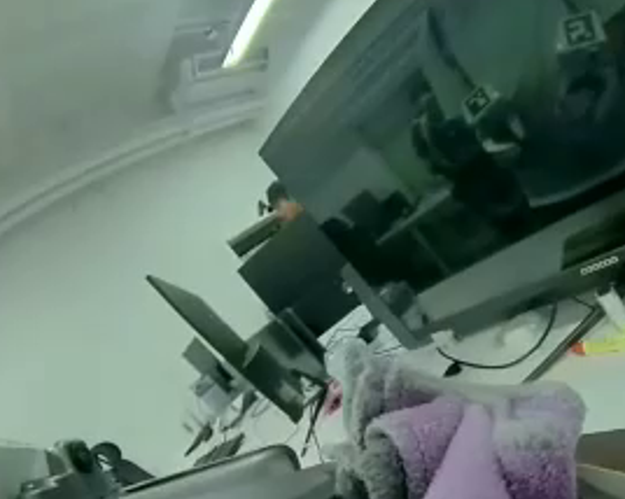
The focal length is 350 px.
Comparing the point at (201, 397) and the point at (248, 222), the smaller distance from the camera belongs to the point at (201, 397).
The estimated depth of the point at (432, 427) from the camera is 8.3cm.
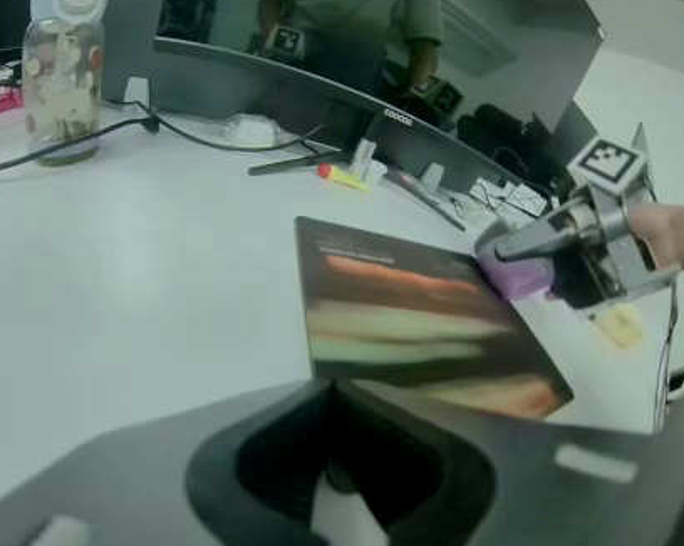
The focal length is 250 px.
Comparing the point at (133, 242) and the purple cloth at (507, 275), the smaller distance from the camera belongs to the point at (133, 242).
The estimated depth of the point at (284, 230) from the camera is 20.2cm.
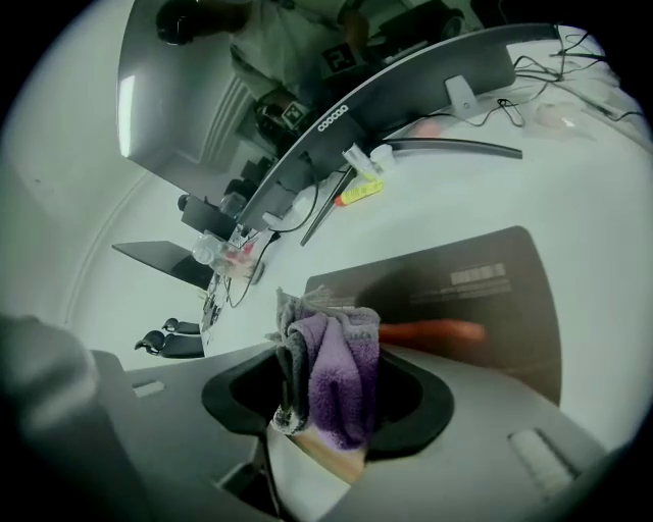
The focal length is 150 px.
Comparing the point at (307, 371) and the point at (297, 276), the smaller distance from the camera belongs to the point at (307, 371).
The estimated depth of the point at (405, 341) from the camera is 9.7cm.
